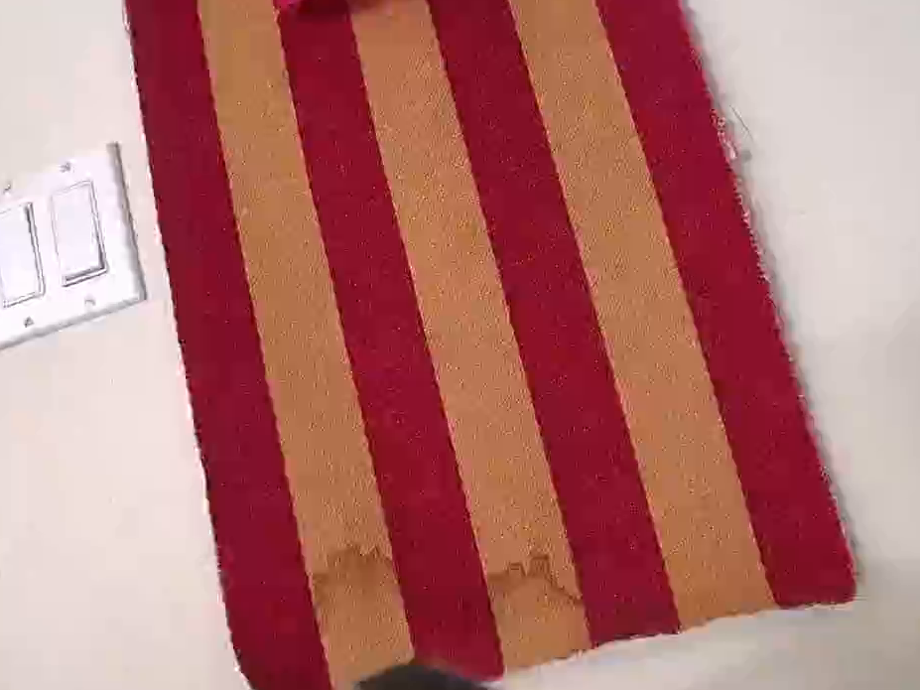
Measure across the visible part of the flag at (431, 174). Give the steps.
Actual size ≈ 34.2 cm
Edges: (166, 256), (709, 90)
Size in pixels = √((709 − 166)² + (256 − 90)²) = 568 px
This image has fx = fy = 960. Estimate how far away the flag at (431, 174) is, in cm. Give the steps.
Depth = focal length × actual size ÷ size in pixels = 960 × 34.2 ÷ 568 = 57.8 cm
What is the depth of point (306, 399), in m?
0.572
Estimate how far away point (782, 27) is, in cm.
55.4
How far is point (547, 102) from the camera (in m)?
0.568
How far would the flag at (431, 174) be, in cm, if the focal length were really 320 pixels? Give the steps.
Depth = focal length × actual size ÷ size in pixels = 320 × 34.2 ÷ 568 = 19.3 cm
